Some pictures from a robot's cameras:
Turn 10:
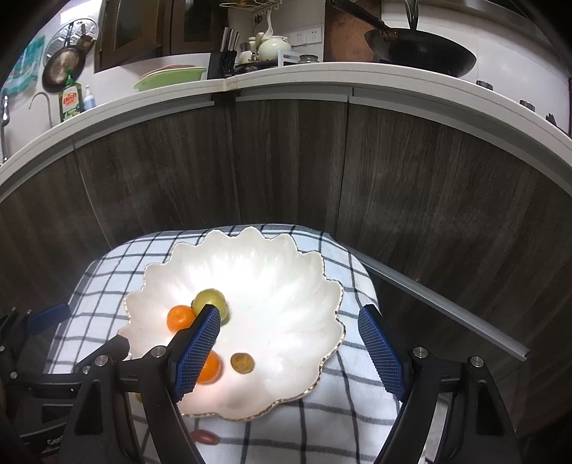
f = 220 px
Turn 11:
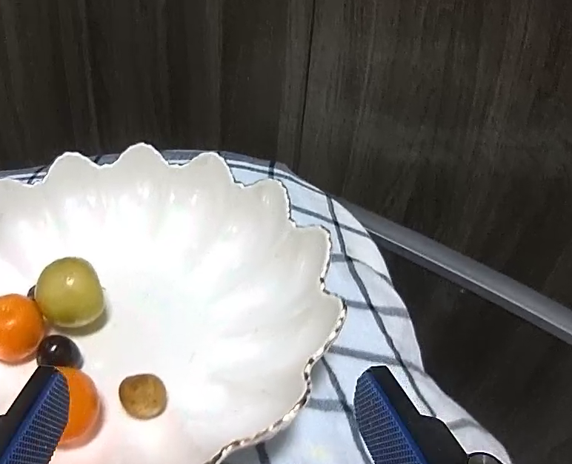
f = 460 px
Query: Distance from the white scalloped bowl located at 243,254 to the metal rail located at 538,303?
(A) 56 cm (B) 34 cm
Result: (B) 34 cm
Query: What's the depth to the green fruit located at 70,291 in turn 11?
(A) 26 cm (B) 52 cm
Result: (A) 26 cm
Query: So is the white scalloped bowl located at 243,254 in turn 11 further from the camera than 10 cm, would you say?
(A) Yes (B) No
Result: (A) Yes
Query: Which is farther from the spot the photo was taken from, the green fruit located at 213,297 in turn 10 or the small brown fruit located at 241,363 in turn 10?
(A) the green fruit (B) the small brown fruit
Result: (A) the green fruit
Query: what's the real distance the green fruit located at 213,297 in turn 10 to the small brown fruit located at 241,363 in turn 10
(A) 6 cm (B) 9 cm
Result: (B) 9 cm
